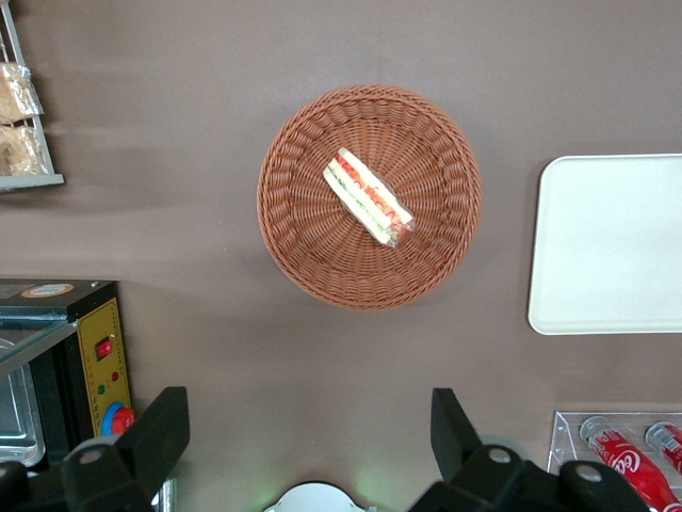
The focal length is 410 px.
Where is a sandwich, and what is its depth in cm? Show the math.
Pixel: (369, 198)
Edges: (352, 212), (383, 183)
Size in pixels = sqrt((383 - 352)^2 + (212 - 183)^2) = 42 px
Real size: about 5.1 cm
Depth = focal length * real size / size in pixels = 410 * 5.1 / 42 = 49.8 cm
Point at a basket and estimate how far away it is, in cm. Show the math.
Pixel: (288, 229)
Edges: (257, 197), (481, 197)
Size in pixels = 481 - 257 = 224 px
Real size: about 29.0 cm
Depth = focal length * real size / size in pixels = 410 * 29.0 / 224 = 53.1 cm
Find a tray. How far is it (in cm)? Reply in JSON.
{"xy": [607, 245], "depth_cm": 60.1}
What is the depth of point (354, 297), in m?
0.585
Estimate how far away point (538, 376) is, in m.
0.656
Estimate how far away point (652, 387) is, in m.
0.657
